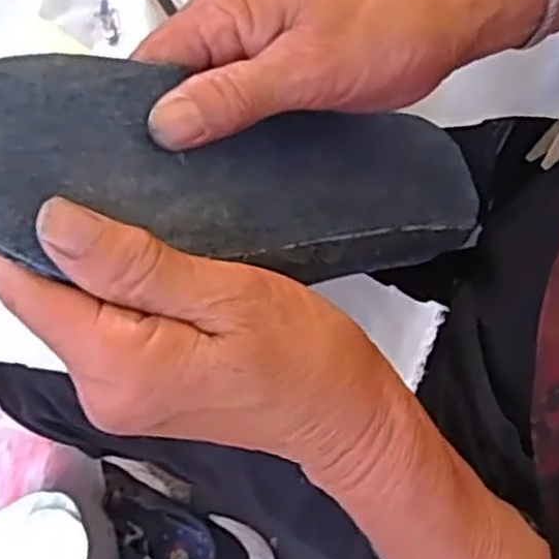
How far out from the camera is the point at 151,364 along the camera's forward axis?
0.23 m

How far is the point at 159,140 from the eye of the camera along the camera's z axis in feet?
0.89

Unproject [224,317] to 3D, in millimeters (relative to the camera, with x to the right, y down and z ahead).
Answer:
(-15, 10, 238)

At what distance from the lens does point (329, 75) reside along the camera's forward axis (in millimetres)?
273

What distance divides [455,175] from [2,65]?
230 mm

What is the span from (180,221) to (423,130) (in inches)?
6.77

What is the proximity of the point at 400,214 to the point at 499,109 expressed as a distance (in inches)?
5.48

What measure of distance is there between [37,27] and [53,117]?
76.4 centimetres

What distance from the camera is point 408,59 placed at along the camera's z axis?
27.6cm

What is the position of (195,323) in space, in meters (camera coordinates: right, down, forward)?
(-0.023, 0.012, 0.240)

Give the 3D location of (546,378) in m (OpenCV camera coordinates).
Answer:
(0.117, 0.043, 0.345)

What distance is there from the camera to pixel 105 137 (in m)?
0.26

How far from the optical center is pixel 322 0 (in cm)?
27.0

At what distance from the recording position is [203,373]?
0.763ft

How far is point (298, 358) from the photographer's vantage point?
0.793 feet

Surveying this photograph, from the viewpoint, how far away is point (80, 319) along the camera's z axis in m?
0.23
